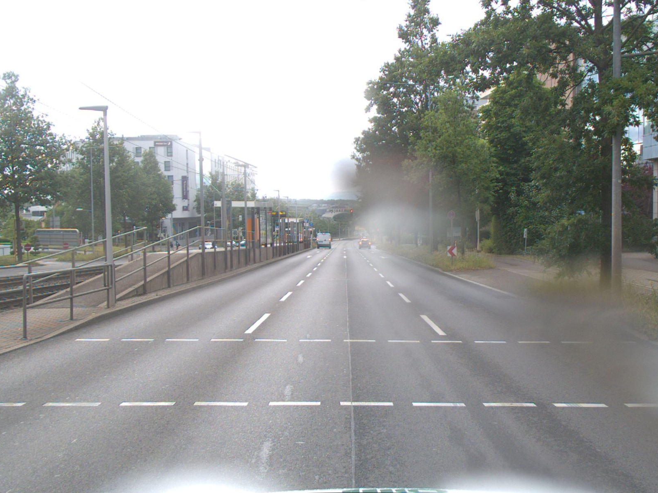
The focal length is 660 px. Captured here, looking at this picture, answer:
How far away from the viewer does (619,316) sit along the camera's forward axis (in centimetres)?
1230

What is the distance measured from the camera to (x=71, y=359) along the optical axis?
8.98 m

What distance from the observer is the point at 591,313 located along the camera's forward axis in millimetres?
13306

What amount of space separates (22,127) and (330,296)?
42472mm

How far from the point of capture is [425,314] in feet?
46.4

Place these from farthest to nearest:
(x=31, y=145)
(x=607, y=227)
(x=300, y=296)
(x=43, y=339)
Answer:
1. (x=31, y=145)
2. (x=300, y=296)
3. (x=607, y=227)
4. (x=43, y=339)

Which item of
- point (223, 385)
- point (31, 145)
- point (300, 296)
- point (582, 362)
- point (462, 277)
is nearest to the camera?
point (223, 385)

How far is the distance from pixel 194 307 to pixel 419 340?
6.53m

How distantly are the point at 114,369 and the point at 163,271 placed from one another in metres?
12.0

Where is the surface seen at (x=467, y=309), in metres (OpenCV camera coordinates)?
(3.26, 1.40, 15.44)

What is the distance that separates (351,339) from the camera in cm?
1057

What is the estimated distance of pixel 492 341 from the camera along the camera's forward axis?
10.4 meters

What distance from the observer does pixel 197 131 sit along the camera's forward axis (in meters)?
24.5

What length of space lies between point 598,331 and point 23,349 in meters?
9.22

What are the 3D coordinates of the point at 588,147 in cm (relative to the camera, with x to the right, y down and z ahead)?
(647, -235, 1627)

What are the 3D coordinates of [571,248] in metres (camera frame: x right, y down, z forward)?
(5.73, 0.04, 15.43)

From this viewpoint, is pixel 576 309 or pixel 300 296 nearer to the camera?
pixel 576 309

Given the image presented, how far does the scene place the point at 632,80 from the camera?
12772mm

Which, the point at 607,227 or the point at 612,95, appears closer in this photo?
the point at 612,95

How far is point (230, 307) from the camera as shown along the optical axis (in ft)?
50.8

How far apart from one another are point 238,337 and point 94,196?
6580 cm

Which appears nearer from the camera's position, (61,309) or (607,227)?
(61,309)

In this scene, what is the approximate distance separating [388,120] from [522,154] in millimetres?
11475
